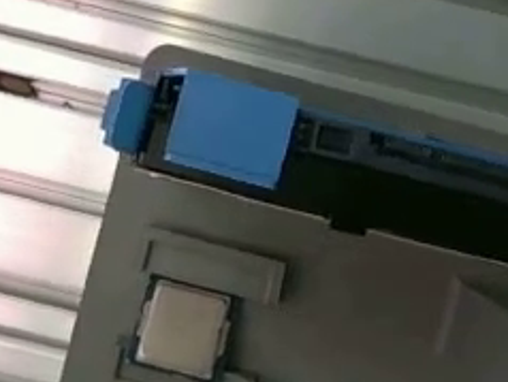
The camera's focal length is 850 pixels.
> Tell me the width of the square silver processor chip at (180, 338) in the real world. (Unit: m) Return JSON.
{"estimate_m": 0.033}
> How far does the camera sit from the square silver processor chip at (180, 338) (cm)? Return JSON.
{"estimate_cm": 32.6}
